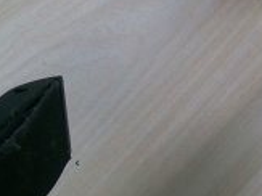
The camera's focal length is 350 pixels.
**Would you say the spot at pixel [27, 145] sits under 0.2 meters away from the camera?
(1) Yes
(2) No**
1

**What's the spatial distance between the spot at pixel [131, 10] and the spot at pixel [89, 53] in metres?**
0.028 meters.

**Say the depth of the spot at pixel [145, 182].
(1) 0.151 meters
(2) 0.447 meters
(3) 0.260 meters
(4) 0.769 meters**
1

**How far back from the lens is the spot at pixel [211, 121]?
(1) 0.660 meters
(2) 0.152 meters
(3) 0.317 meters
(4) 1.373 meters**
2

**depth of the spot at pixel [131, 10]
(1) 0.166 meters
(2) 0.107 meters**
1

